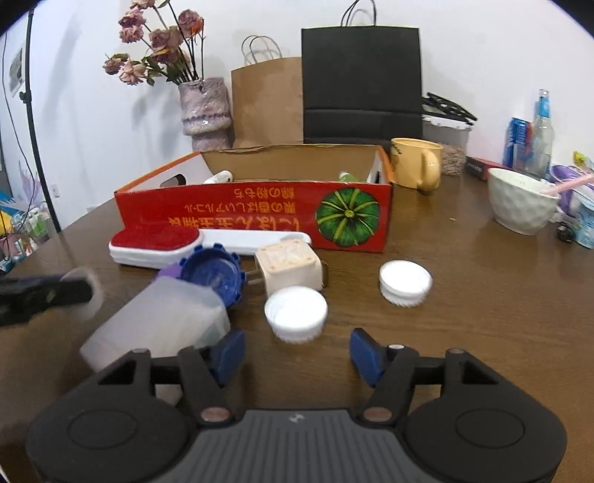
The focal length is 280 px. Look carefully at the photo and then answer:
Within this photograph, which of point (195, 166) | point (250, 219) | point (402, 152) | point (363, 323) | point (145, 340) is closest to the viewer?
point (145, 340)

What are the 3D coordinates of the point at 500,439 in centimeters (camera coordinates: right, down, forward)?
(4.3, 3.7, 3.8)

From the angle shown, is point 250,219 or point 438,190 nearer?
point 250,219

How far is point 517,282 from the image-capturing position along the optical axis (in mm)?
209

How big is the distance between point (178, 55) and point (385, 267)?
26.32 inches

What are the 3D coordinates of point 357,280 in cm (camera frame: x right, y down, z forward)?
(5.1, 1.1, 23.2)

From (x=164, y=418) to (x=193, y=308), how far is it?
0.360 ft

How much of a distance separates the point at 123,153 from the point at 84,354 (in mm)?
1061

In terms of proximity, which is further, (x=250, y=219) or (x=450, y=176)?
(x=450, y=176)

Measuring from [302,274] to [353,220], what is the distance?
3.31 inches

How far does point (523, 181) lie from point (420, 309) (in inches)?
13.20

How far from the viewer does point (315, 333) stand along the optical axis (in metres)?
0.17

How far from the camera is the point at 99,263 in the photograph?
0.29 m

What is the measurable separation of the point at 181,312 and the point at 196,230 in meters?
0.14

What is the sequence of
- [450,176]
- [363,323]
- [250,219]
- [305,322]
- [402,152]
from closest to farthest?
[305,322] < [363,323] < [250,219] < [402,152] < [450,176]

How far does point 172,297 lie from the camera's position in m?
0.16

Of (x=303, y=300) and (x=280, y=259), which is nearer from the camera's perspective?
(x=303, y=300)

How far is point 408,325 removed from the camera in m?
0.18

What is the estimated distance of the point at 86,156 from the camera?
92.4 centimetres

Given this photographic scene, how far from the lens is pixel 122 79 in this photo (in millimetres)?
461

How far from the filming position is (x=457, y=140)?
1.534ft

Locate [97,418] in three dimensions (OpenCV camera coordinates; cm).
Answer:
(-4.7, 3.5, 4.4)

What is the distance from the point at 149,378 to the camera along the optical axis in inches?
2.74
